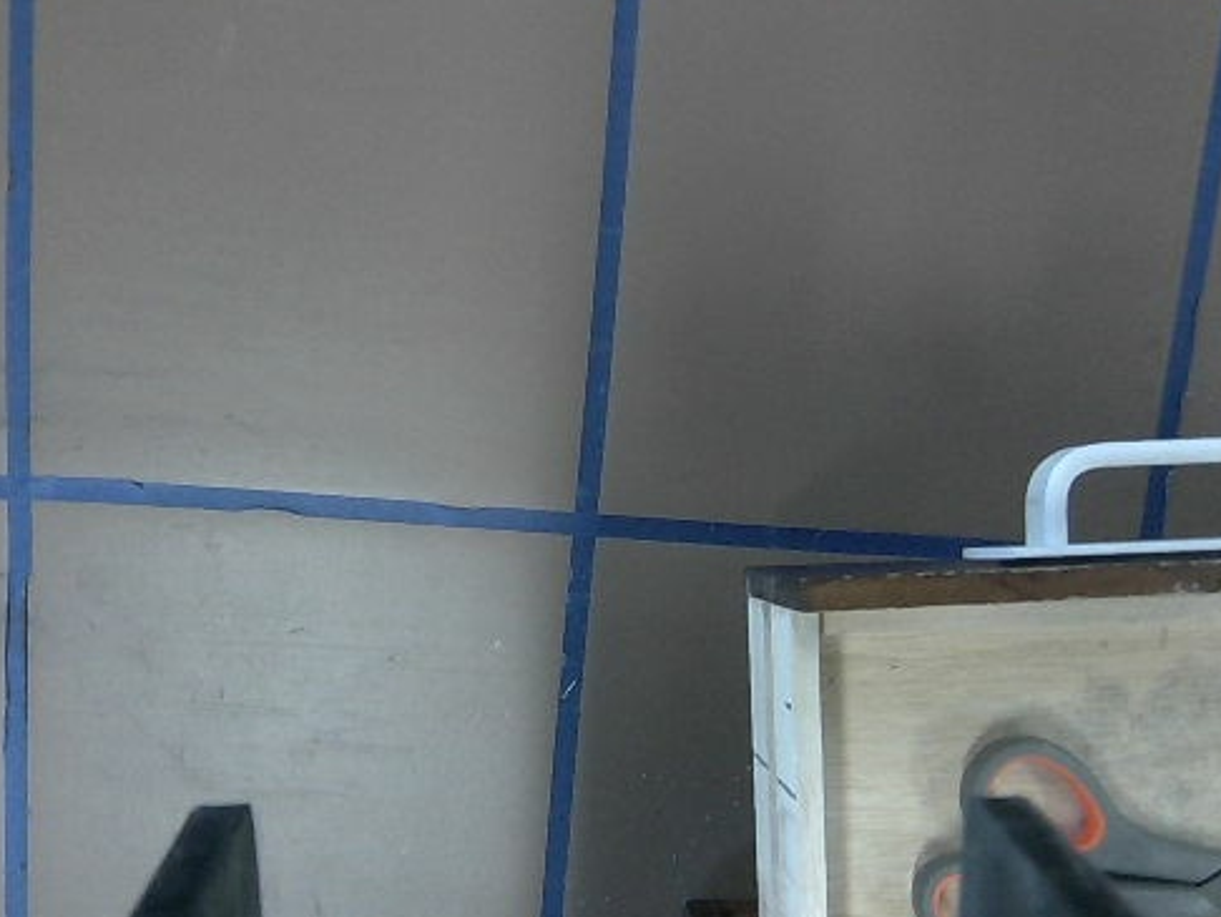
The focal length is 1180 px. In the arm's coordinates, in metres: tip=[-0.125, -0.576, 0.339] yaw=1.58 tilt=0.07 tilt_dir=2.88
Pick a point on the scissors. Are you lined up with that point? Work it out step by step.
Scissors: at (1177, 883)
Going straight down, the gripper lands at: (557, 508)
Error right in the picture ~ 0.205 m
Error up in the picture ~ -0.117 m
Picture right, in the arm's axes = (cos(yaw), sin(yaw)) = (cos(1.58), sin(1.58)) = (-0.009, 1.000)
Picture up, in the arm's axes = (-sin(yaw), cos(yaw)) = (-1.000, -0.009)
Move = error right * picture right + error up * picture up = 0.205 * (-0.009, 1.000) + (-0.117) * (-1.000, -0.009) = (0.115, 0.206) m
Target = tip + move = (-0.125, -0.576) + (0.115, 0.206) = (-0.010, -0.370) m
Length of the move = sqrt(0.115**2 + 0.206**2) = 0.236 m
Lined up (within 0.02 m)? 0.236 >= 0.02, so no
